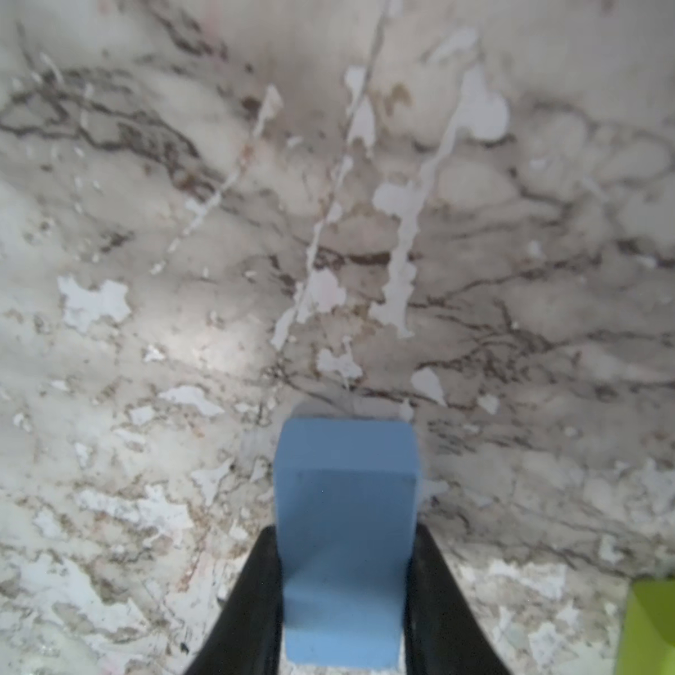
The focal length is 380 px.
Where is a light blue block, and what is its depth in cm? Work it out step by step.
Position in the image: (348, 467)
Endpoints: (278, 541), (412, 545)
Size in pixels = √((412 − 278)² + (545 − 541)²) = 134 px
Real size ≈ 2.8 cm
Depth = focal length × real size ÷ size in pixels = 380 × 2.8 ÷ 134 = 7.9 cm
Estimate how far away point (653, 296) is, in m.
0.071
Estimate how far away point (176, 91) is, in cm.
6.4
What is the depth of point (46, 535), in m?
0.107
